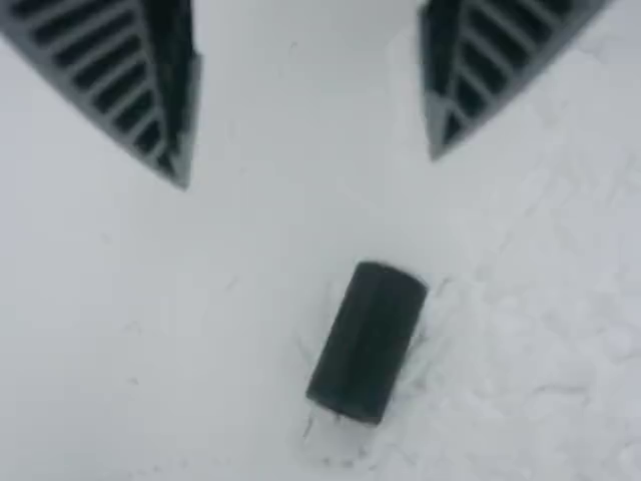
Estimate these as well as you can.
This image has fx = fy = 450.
* **point x=207, y=166 z distance from camera:** 22.0 cm
* **lens-to-point x=167, y=196 distance:** 22.5 cm
* **true distance point x=167, y=196 to point x=207, y=166:** 2.6 cm
